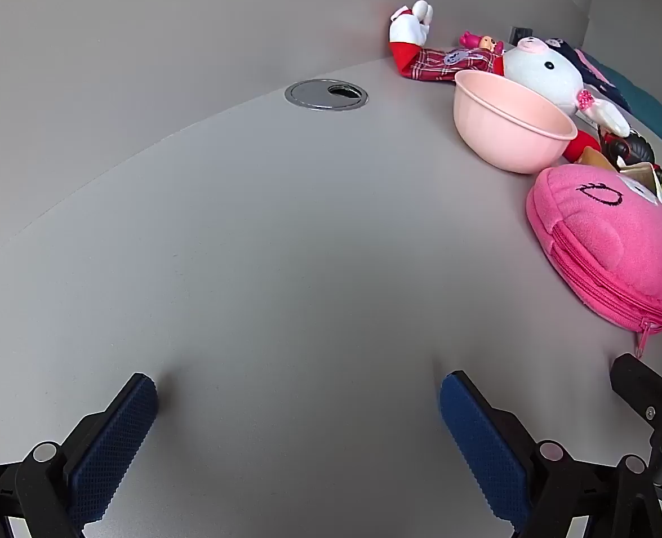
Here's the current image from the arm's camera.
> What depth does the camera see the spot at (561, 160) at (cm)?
Somewhere near 22.5 centimetres.
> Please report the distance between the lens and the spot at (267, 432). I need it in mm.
Depth: 100 millimetres.
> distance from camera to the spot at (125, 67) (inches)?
Maybe 5.9 inches.
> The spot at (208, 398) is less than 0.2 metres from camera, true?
yep
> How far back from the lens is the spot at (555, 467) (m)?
Around 0.058 metres.
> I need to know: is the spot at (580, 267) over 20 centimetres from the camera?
nope
